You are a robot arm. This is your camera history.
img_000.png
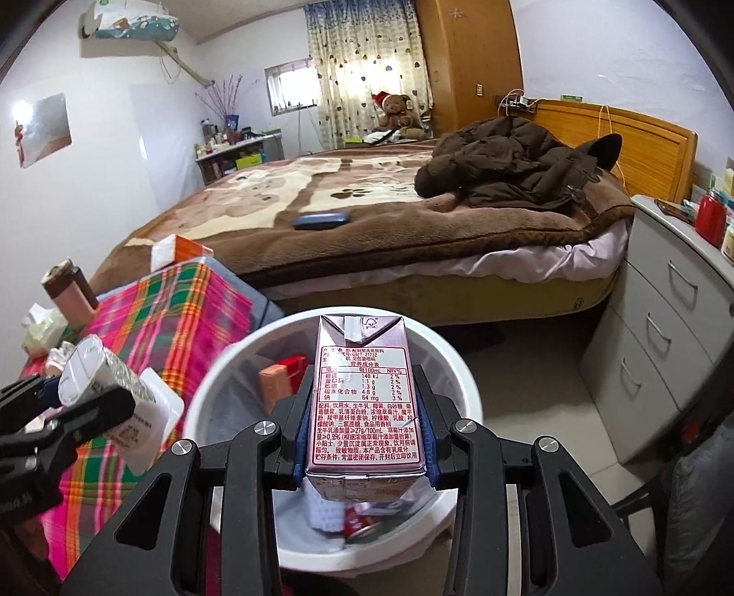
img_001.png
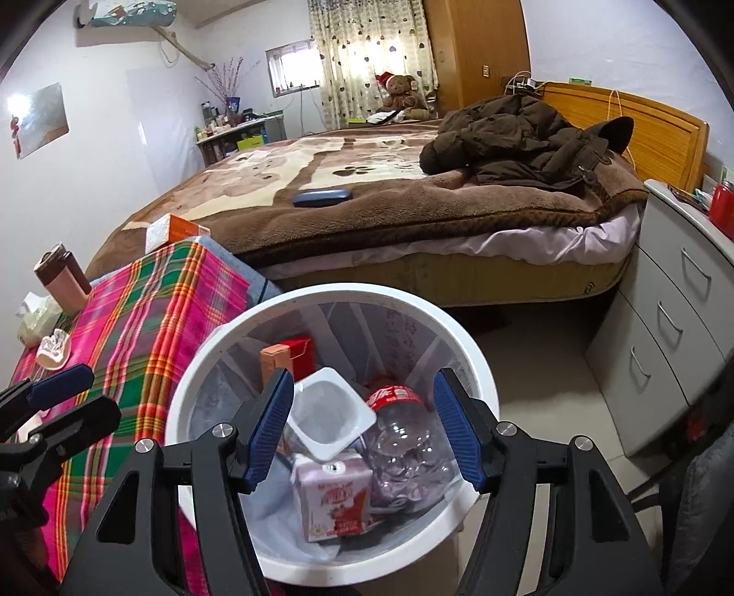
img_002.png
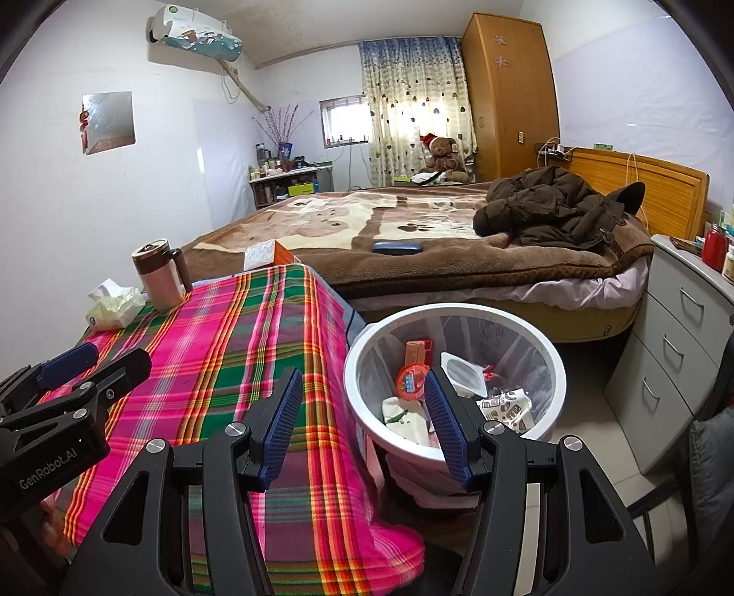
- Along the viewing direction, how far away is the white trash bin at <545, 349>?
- about 27.1 cm
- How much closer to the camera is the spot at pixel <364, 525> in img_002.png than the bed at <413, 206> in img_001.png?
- 33.6 cm
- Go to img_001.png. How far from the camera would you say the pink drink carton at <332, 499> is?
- about 16.8 cm
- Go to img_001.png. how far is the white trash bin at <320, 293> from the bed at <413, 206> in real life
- about 32.3 cm
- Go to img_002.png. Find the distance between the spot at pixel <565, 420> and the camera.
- about 65.9 cm
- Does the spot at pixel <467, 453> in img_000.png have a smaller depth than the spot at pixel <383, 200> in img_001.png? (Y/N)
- Y
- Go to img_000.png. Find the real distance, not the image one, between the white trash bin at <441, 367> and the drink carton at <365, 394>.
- about 15.8 cm
